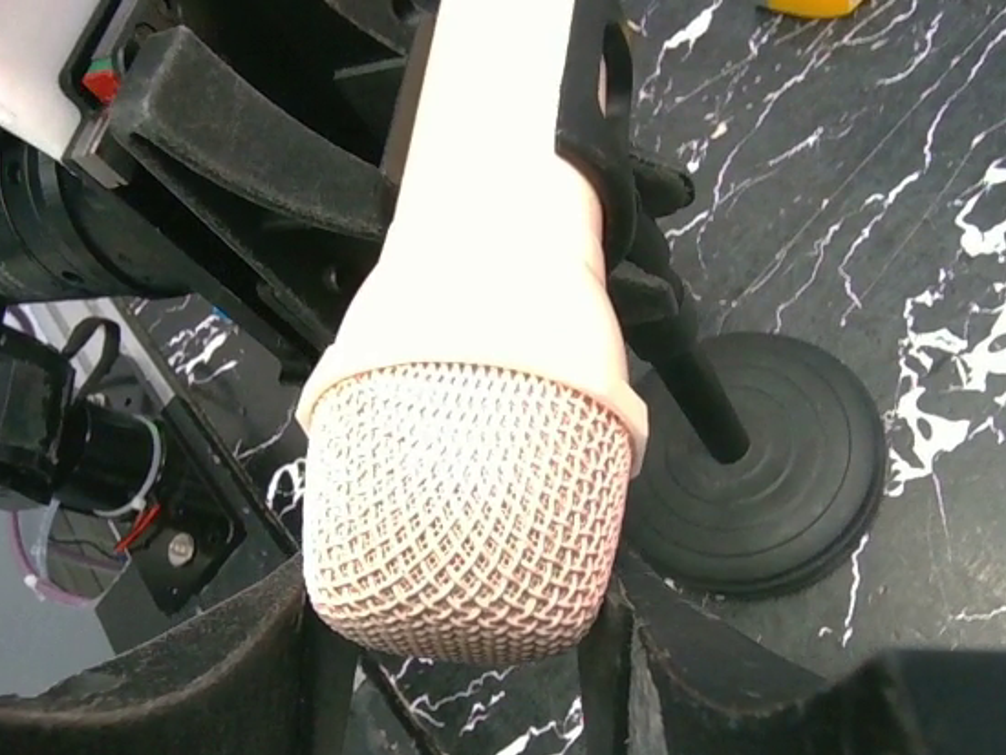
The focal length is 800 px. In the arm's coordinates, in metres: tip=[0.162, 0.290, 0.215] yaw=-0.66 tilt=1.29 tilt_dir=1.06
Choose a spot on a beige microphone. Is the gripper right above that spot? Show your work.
Beige microphone: at (472, 415)
Going straight down, the gripper lands at: (726, 653)
Offset right in the image ≈ 0.029 m (measured in the arm's xy plane; from this camera angle, the point appears left of the landing spot)
Offset up in the image ≈ 0.001 m
Image right, in the arm's axes = (cos(yaw), sin(yaw)) = (cos(-0.66), sin(-0.66)) = (0.790, -0.613)
Image up, in the arm's axes = (-sin(yaw), cos(yaw)) = (0.613, 0.790)
Move = offset right × image right + offset up × image up = 0.029 × (0.790, -0.613) + 0.001 × (0.613, 0.790) = (0.024, -0.017) m
New position = tip + move = (0.162, 0.290) + (0.024, -0.017) = (0.186, 0.273) m
Distance to move = √(0.024² + (-0.017)²) = 0.029 m
Lined up (within 0.02 m)? 0.029 ≥ 0.02, so no
